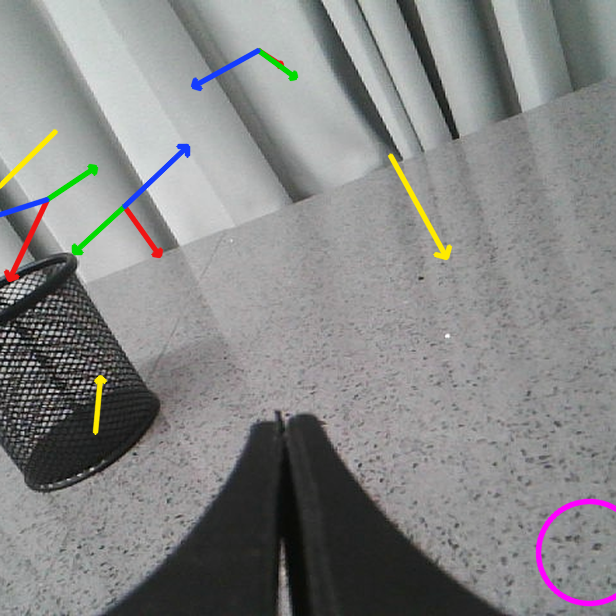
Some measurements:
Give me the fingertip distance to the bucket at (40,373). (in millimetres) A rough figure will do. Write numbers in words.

Two hundred eighteen millimetres.

